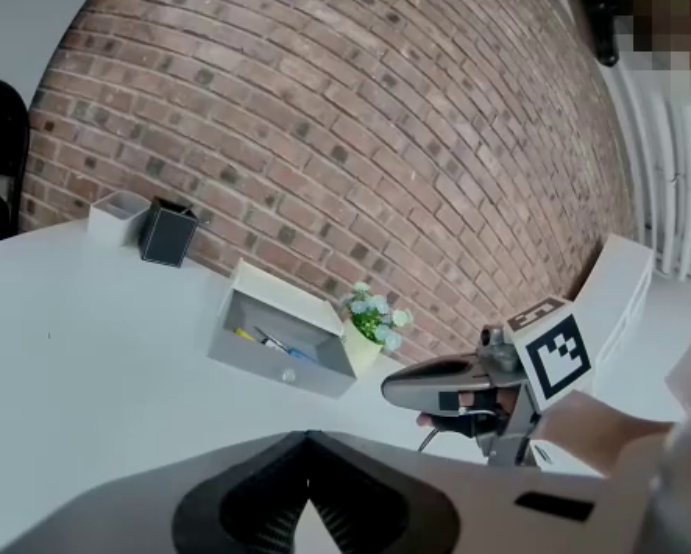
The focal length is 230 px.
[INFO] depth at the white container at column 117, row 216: 357 mm
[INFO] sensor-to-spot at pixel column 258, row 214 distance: 543 mm
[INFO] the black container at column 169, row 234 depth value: 389 mm
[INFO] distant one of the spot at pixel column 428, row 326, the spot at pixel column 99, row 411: the spot at pixel column 428, row 326
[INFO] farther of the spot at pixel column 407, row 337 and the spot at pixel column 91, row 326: the spot at pixel column 407, row 337
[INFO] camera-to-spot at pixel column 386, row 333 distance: 519 mm
